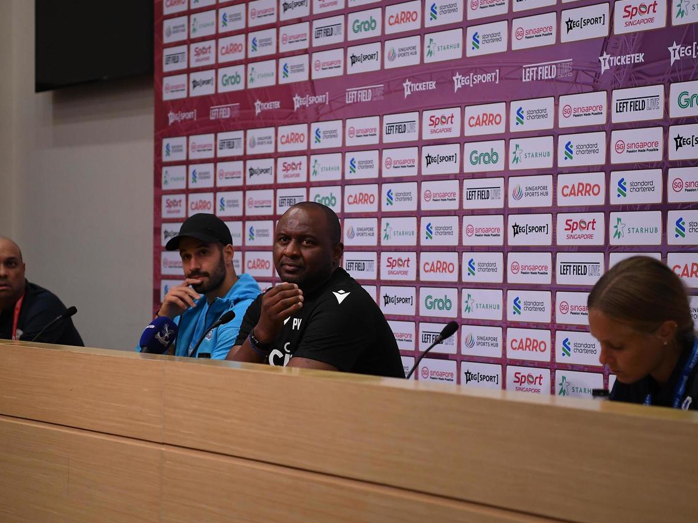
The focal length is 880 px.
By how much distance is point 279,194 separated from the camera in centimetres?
421

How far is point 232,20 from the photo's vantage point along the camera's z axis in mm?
4427

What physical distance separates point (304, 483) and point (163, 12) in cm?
372

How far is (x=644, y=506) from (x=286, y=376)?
0.64m

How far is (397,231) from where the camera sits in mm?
3762

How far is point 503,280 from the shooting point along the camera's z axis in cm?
345

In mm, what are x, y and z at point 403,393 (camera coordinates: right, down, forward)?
(89, 214, 1441)

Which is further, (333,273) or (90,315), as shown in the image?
(90,315)

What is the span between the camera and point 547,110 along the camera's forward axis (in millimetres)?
3323

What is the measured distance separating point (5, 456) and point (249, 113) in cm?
258

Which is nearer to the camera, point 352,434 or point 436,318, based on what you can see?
point 352,434

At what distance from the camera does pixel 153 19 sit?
4.82 meters

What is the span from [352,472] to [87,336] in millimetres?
4180

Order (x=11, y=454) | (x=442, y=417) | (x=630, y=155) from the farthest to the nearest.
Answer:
(x=630, y=155)
(x=11, y=454)
(x=442, y=417)

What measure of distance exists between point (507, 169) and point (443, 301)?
1.95 feet

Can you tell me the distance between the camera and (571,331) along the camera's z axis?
3.27 meters

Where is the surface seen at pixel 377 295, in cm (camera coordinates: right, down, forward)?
(12, 15, 384)

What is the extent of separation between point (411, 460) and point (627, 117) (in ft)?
6.89

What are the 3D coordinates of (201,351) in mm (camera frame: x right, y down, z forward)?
(-512, 311, 3038)

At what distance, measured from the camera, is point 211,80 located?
4512 mm

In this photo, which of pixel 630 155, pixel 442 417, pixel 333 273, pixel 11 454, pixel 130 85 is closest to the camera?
pixel 442 417

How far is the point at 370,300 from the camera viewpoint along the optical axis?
2520 mm

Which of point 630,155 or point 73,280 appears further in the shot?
point 73,280
